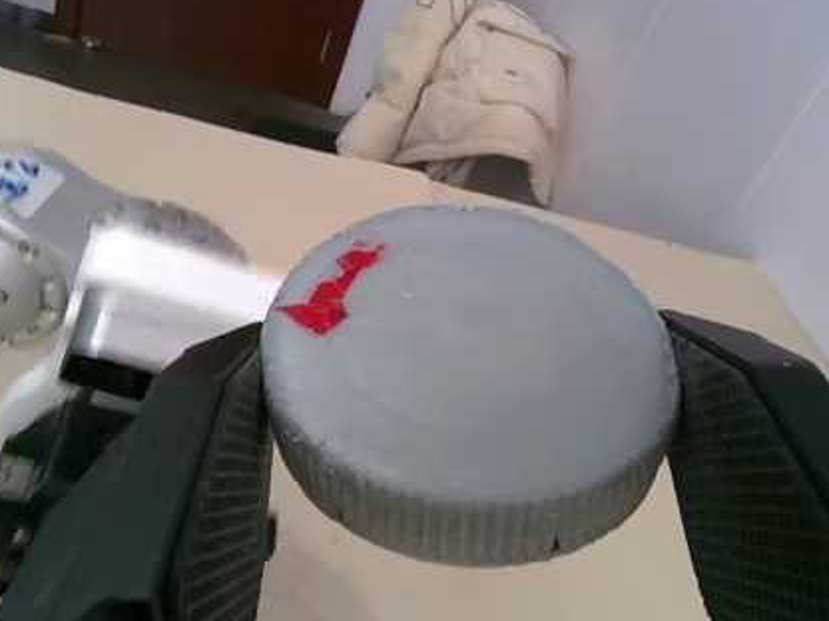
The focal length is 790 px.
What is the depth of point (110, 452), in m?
0.07
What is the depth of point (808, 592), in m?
0.07
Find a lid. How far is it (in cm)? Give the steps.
Pixel: (469, 385)
Endpoints: (266, 386), (678, 386)
Size in pixels = 678 − 266 = 412 px
True size ≈ 4.7 cm
Depth = focal length × true size ÷ size in pixels = 790 × 4.7 ÷ 412 = 9.0 cm
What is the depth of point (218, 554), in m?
0.07
